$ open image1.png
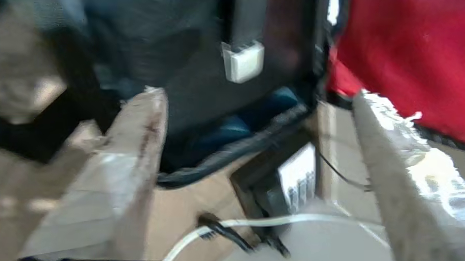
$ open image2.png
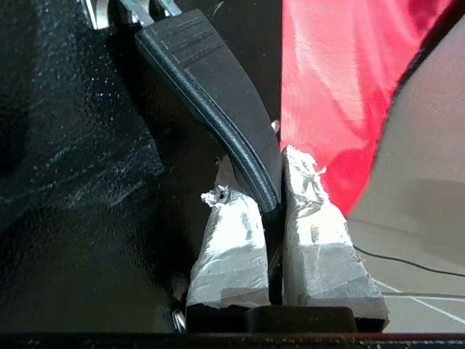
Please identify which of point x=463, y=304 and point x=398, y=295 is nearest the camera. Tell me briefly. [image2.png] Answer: Looks like point x=463, y=304.
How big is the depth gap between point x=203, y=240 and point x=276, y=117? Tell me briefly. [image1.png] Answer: Roughly 301mm farther from the camera.
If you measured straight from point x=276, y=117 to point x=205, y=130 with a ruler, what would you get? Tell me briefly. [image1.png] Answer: 64mm
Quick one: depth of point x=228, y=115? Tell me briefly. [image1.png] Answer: Somewhere near 261mm.
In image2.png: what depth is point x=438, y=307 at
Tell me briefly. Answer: Looks like 466mm.
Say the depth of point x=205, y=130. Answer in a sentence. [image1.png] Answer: I'd estimate 257mm.
